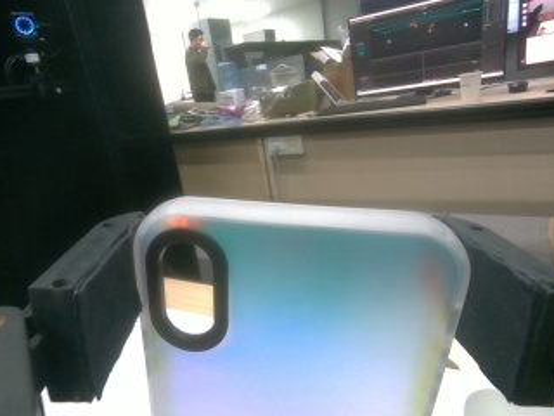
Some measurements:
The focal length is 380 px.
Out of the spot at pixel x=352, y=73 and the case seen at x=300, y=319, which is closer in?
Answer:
the case seen at x=300, y=319
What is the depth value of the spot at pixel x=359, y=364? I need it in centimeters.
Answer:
8.9 centimeters
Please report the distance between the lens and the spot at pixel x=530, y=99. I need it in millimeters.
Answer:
1251 millimeters
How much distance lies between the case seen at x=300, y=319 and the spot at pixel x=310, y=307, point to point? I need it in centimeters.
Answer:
0.4 centimeters
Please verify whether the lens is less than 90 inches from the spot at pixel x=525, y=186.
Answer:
yes
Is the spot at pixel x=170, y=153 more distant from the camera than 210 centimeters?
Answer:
no
